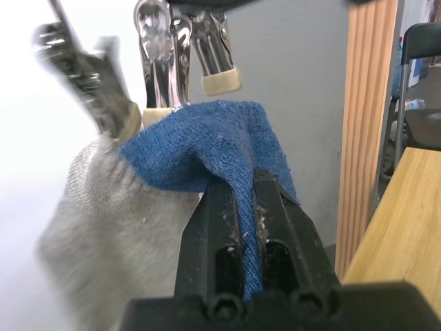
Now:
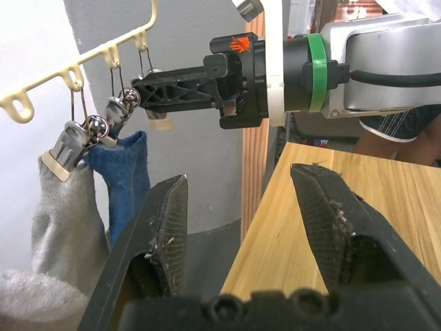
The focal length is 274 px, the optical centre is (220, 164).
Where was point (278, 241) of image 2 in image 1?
hidden
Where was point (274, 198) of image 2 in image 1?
[390, 221]
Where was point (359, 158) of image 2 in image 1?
out of view
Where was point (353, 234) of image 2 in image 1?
on the gripper
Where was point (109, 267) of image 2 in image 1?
on the gripper
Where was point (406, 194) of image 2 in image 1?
out of view
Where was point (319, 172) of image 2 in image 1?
on the gripper
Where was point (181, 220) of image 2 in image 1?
on the gripper
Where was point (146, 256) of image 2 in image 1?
on the gripper
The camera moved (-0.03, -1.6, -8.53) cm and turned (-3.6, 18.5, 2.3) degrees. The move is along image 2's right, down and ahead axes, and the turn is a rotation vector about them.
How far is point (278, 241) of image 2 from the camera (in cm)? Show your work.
Match in image 1: hidden, so can't triangulate
Depth by eye ≈ 35.4 cm
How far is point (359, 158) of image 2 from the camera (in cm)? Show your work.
Match in image 1: out of view, so can't triangulate
Depth by eye ≈ 53.3 cm
